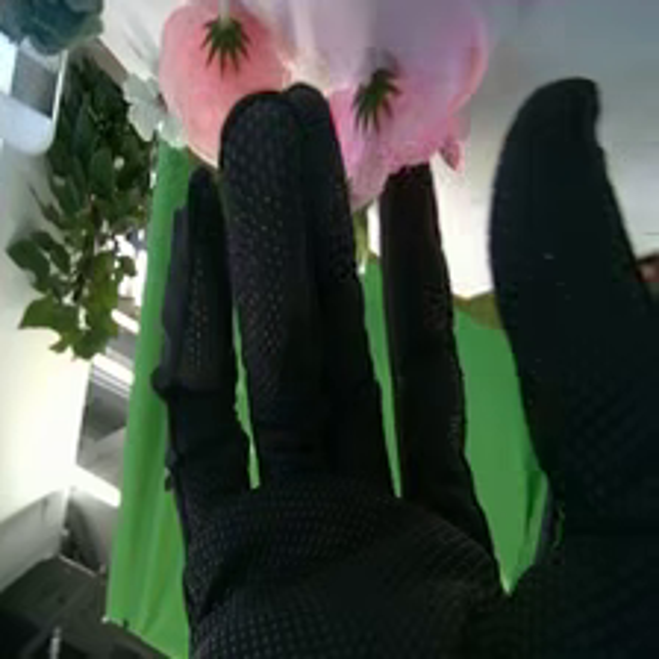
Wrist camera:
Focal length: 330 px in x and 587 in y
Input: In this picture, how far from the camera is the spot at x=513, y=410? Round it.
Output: ~46 in
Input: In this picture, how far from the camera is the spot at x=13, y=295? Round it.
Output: ~82 in
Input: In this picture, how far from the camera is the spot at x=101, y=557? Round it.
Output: ~113 in
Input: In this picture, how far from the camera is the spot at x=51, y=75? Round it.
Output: ~79 in
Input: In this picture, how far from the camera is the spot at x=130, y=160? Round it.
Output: ~91 in
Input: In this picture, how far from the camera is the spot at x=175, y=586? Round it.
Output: ~50 in
